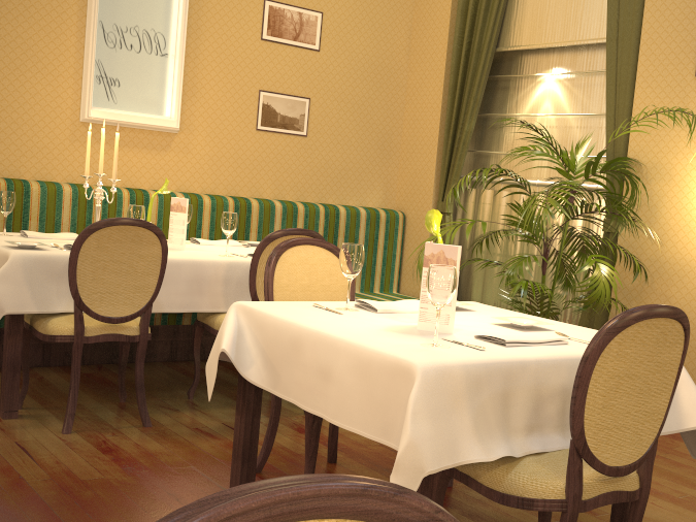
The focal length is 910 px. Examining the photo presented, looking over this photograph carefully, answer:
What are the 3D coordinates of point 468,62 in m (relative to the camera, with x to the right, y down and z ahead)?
(0.92, -1.51, 6.93)

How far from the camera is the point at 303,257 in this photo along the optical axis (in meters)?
3.75

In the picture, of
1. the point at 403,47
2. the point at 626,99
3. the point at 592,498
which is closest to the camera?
the point at 592,498

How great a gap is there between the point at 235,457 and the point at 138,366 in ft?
4.02

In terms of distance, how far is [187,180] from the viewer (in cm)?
654

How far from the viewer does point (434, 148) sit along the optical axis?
23.6 feet

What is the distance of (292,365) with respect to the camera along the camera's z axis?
2786 millimetres

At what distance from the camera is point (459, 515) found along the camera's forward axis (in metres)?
3.38

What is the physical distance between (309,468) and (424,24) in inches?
192

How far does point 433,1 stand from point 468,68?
2.32 ft

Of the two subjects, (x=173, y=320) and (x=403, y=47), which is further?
(x=403, y=47)

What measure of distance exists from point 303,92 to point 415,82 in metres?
1.00

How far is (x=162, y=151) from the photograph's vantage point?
641cm

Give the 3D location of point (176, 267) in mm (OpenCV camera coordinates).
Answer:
(-830, 33, 4533)

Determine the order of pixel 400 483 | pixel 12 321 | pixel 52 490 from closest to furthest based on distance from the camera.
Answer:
1. pixel 400 483
2. pixel 52 490
3. pixel 12 321

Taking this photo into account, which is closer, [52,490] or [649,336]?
[649,336]

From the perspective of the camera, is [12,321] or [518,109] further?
[518,109]

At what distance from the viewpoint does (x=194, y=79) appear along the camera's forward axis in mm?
6477

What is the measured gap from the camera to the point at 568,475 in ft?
7.67

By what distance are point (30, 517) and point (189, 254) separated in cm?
189

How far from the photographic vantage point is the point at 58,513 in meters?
3.14

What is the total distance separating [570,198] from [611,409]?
9.89 feet

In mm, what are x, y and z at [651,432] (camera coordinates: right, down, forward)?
(835, 473, 2463)
